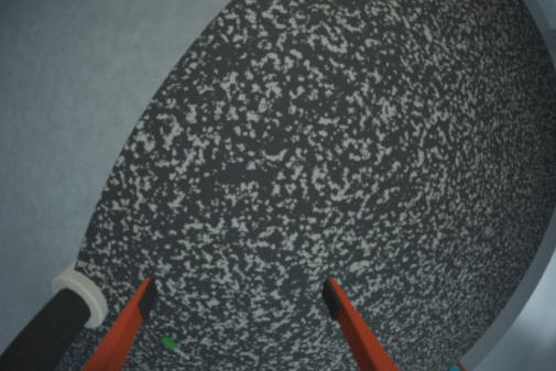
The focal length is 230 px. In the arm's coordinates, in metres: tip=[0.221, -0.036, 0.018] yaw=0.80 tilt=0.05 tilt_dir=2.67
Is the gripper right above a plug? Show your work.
Plug: at (173, 346)
Spot straight below the gripper: (241, 220)
Offset right in the image ≈ -0.092 m
Offset up in the image ≈ -0.178 m
Image right, in the arm's axes = (cos(yaw), sin(yaw)) = (cos(0.80), sin(0.80)) = (0.697, 0.717)
Image up, in the arm's axes = (-sin(yaw), cos(yaw)) = (-0.717, 0.697)
Move = offset right * image right + offset up * image up = -0.092 * (0.697, 0.717) + (-0.178) * (-0.717, 0.697) = (0.064, -0.190) m
Goal = tip + move = (0.221, -0.036) + (0.064, -0.190) = (0.285, -0.226) m
Length of the move = sqrt(0.064^2 + (-0.190)^2) = 0.200 m
Lined up (within 0.02 m)? 0.200 >= 0.02, so no
